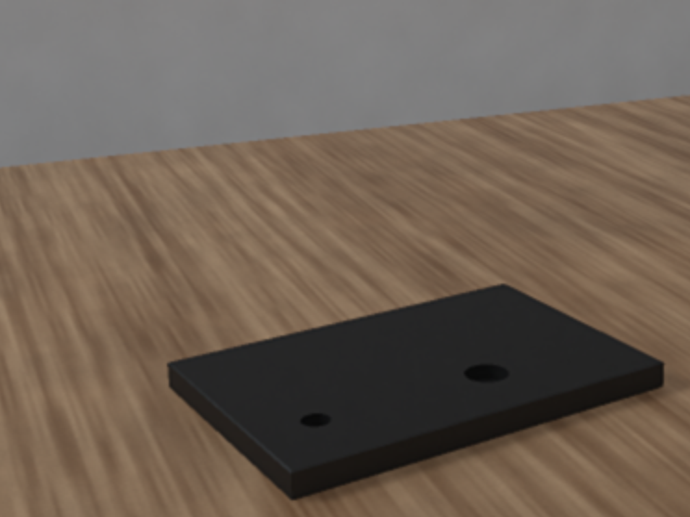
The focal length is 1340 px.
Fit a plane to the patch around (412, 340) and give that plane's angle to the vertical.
90°
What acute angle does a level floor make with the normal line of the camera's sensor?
19°
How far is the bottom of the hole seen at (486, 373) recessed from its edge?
5 mm
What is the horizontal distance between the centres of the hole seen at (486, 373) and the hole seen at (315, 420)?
59 mm
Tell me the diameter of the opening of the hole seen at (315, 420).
9 mm
